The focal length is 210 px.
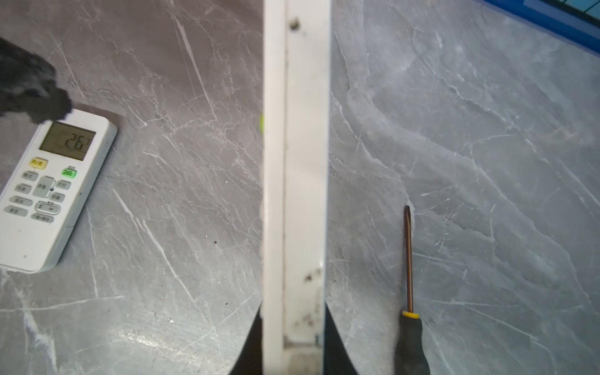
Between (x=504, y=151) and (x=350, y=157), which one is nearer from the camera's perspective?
(x=350, y=157)

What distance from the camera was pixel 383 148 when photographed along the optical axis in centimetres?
24.5

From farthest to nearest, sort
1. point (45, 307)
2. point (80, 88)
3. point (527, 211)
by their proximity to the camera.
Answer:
1. point (527, 211)
2. point (80, 88)
3. point (45, 307)

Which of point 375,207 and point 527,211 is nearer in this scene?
point 375,207

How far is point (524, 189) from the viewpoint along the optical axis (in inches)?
10.12

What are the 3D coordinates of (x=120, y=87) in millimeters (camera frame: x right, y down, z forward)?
(-182, -92, 222)

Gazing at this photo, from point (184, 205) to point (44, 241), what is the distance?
104mm

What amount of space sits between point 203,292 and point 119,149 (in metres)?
0.154

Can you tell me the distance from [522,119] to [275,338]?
40.4 cm

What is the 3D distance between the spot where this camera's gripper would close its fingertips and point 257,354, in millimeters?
35

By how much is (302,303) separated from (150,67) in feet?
0.922

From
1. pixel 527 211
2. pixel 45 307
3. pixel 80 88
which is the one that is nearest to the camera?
pixel 45 307

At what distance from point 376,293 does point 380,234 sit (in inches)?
2.13

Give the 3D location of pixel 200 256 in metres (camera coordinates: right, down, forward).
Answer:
(-0.085, 0.065, 0.195)

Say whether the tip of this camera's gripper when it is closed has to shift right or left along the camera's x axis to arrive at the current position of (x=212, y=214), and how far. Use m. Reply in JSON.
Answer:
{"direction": "left", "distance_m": 0.077}

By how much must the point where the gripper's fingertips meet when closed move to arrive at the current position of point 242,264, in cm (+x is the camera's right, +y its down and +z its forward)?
(-4.7, 2.3, 10.4)

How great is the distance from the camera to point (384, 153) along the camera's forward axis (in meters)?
0.243

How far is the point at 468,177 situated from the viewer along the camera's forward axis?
0.821ft

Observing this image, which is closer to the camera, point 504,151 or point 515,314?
point 515,314

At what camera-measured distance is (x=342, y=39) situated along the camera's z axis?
10.74 inches

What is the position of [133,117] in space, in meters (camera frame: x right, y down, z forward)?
(-0.164, -0.062, 0.217)

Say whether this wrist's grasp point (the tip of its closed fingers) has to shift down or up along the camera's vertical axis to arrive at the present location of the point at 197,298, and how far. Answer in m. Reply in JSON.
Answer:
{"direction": "down", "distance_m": 0.047}

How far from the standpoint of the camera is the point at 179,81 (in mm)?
231

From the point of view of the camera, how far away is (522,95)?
11.47 inches

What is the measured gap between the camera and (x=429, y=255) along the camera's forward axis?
22.3 cm

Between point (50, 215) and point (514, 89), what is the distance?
543 mm

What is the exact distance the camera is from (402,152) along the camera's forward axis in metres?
0.247
